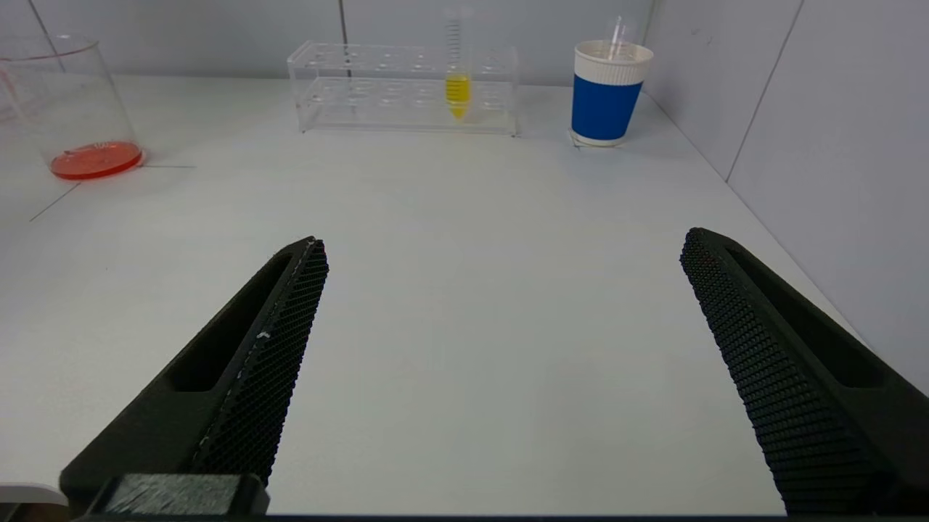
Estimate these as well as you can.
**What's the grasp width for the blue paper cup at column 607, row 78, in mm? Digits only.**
63

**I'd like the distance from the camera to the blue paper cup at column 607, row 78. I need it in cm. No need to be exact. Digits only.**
45

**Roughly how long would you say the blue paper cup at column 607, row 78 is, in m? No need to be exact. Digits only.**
0.09

